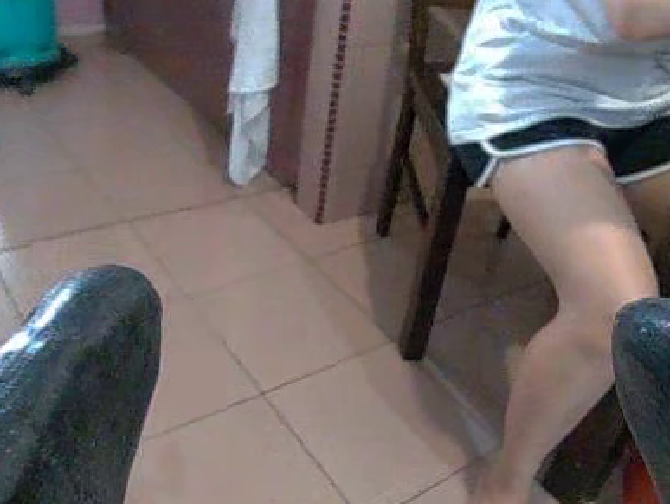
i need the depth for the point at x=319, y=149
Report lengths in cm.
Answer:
~142.2 centimeters
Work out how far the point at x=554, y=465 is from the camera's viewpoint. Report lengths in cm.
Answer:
~101.0 centimeters
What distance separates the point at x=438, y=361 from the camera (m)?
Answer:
~1.206 meters
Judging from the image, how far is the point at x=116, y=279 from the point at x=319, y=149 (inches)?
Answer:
~53.0 inches
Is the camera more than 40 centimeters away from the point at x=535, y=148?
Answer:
yes
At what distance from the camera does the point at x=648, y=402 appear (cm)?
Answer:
~9.2 centimeters
